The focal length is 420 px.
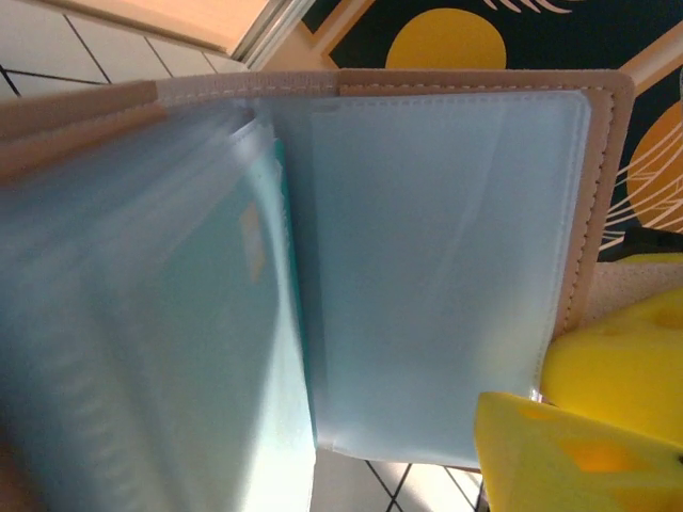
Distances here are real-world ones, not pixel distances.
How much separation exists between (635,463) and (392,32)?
2.260 ft

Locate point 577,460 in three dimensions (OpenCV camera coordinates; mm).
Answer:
(41, 35, 72)

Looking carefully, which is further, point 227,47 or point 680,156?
point 227,47

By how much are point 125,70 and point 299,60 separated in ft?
1.077

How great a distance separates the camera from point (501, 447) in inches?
3.00

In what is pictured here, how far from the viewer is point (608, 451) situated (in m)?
0.069

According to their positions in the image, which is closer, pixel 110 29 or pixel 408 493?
pixel 408 493

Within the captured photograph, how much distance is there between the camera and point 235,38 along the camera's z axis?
704mm

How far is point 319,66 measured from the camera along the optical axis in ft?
2.303

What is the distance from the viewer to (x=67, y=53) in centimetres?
41.6

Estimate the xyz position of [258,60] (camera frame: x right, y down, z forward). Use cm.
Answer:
(-14.1, -34.7, 73.4)

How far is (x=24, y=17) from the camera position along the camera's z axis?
0.400 metres

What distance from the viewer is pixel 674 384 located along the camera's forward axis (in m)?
0.086

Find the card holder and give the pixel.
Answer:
(449, 257)

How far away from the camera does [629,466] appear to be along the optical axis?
0.064 metres

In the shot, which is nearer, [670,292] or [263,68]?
[670,292]

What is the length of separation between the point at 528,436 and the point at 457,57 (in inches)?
25.28
